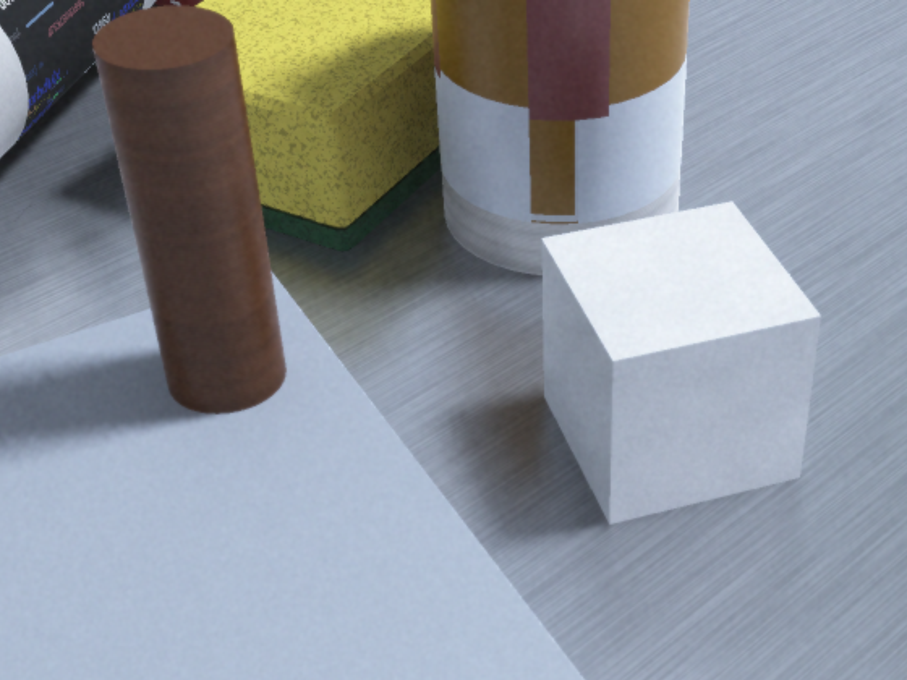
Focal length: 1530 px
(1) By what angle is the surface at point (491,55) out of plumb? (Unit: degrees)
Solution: 0 degrees
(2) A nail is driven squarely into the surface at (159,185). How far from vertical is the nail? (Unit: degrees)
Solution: 90 degrees
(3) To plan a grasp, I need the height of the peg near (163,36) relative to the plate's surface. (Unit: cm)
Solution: 7.0 centimetres
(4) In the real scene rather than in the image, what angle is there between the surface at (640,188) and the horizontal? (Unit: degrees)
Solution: 90 degrees
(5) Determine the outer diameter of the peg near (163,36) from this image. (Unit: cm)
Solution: 2.2 centimetres
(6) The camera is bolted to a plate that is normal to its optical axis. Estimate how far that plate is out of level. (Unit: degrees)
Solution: 52 degrees
